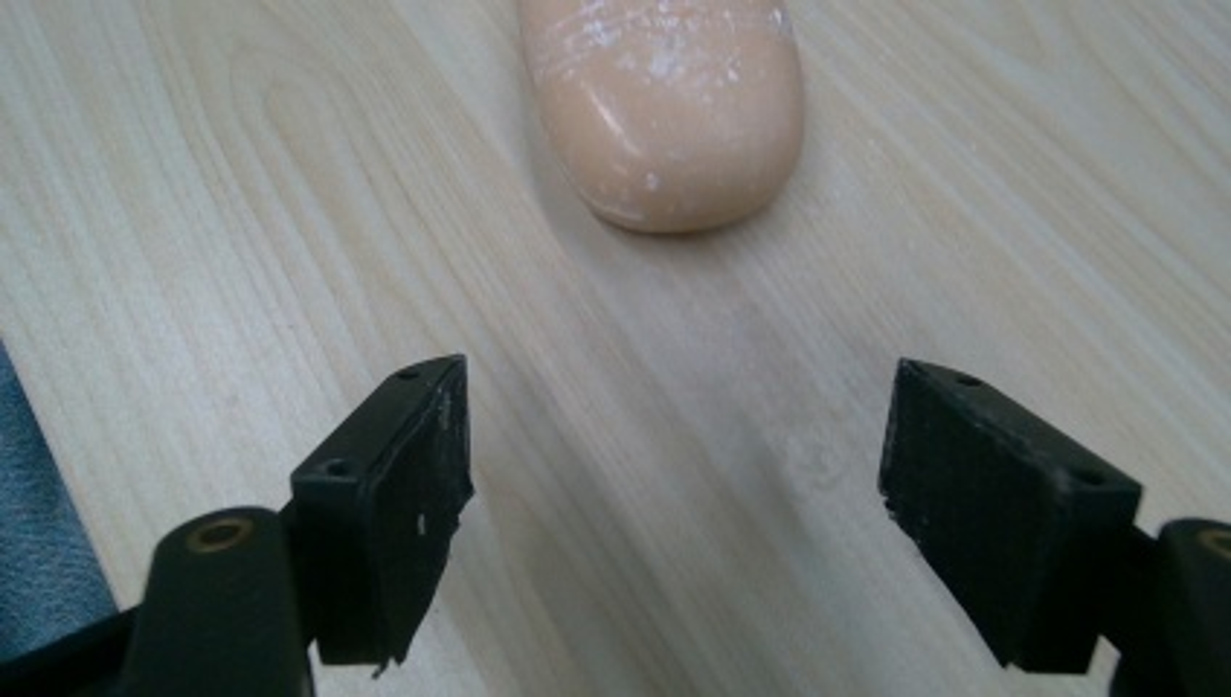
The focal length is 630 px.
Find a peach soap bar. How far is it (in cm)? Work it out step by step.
Position in the image: (663, 100)
Edges: (541, 116), (802, 116)
Size in the image = 802 − 541 = 261 px
Real size ≈ 5.3 cm
Depth = focal length × real size ÷ size in the image = 630 × 5.3 ÷ 261 = 12.8 cm
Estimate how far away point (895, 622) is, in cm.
12.1
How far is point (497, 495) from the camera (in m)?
0.124
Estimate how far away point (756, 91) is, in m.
0.122
